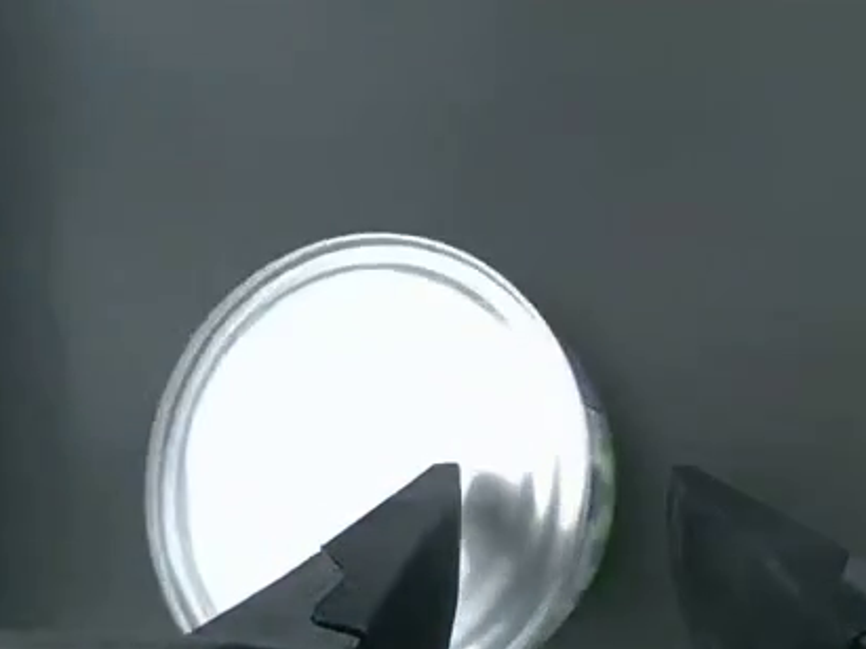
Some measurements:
Before approaching the silver-topped tin at column 376, row 365, the arm must first move 3.2 cm to the left and 1.7 cm up.
To be level with the silver-topped tin at column 376, row 365, the gripper must still advance 1.9 cm.
